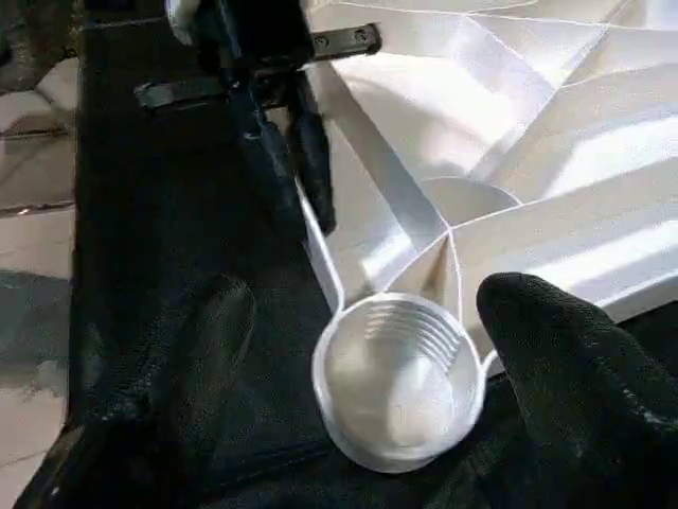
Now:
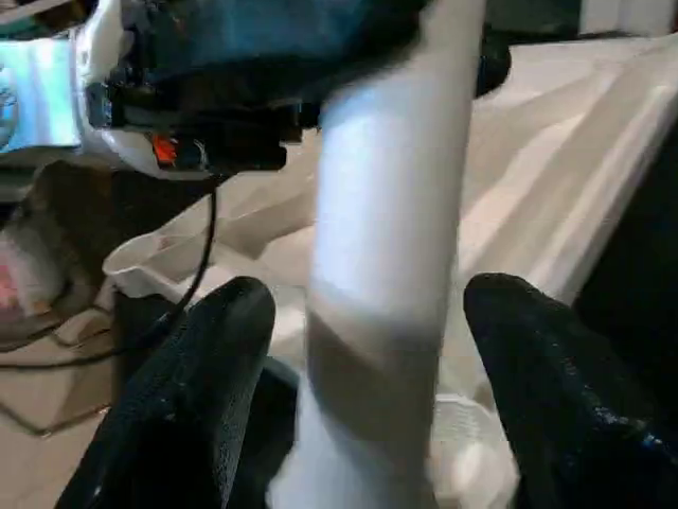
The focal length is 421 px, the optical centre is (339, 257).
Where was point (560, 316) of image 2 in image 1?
on the gripper
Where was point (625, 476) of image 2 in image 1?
on the gripper
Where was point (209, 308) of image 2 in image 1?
on the gripper
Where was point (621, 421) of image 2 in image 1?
on the gripper
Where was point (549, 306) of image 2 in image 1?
on the gripper
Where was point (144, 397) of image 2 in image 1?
on the gripper
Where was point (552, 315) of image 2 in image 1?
on the gripper
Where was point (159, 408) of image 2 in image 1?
on the gripper
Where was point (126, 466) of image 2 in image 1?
on the gripper
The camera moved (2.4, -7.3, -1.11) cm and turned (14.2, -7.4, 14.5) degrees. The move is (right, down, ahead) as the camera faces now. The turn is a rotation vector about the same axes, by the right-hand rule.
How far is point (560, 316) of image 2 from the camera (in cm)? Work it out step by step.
Match in image 1: it moves with the camera, so can't triangulate
Depth ~ 7.9 cm
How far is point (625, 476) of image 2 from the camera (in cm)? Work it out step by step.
Match in image 1: it moves with the camera, so can't triangulate
Depth ~ 5.7 cm
